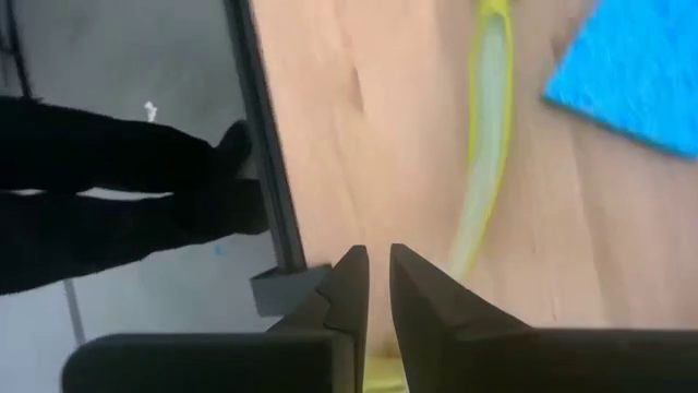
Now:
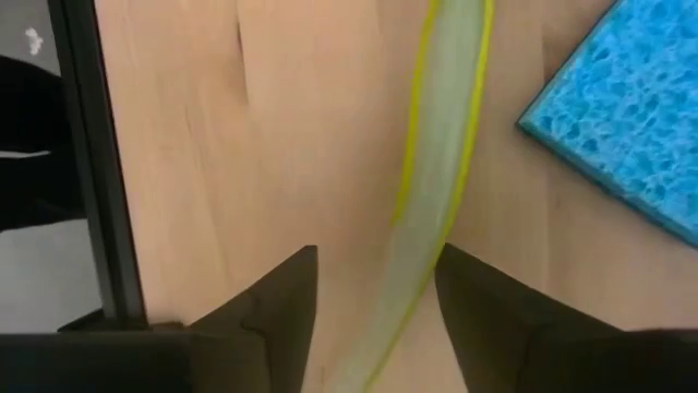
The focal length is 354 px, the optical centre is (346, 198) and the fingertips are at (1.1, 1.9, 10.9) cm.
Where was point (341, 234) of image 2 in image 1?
[429, 191]
